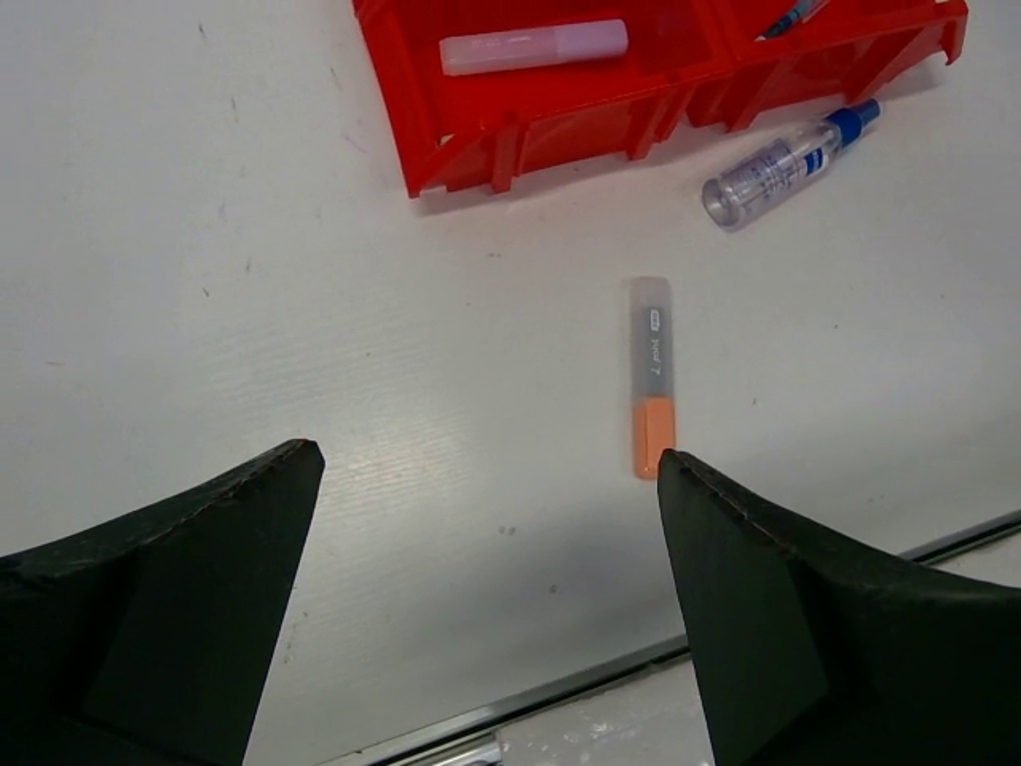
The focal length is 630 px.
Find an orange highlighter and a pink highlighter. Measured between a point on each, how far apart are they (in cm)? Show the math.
Orange highlighter: pixel (654, 418), depth ≈ 35.0 cm
Pink highlighter: pixel (547, 47), depth ≈ 38.5 cm
Gap in the image plane ≈ 23.5 cm
Depth gap = 38.5 - 35.0 = 3.5 cm
Distance = √(gap in the image plane² + depth gap²) = √(23.5² + 3.5²) = 23.8 cm
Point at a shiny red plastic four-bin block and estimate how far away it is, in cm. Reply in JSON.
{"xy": [487, 128], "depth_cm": 30.8}
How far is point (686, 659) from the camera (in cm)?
33.7
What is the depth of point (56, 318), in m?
0.35
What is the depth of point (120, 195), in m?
0.37
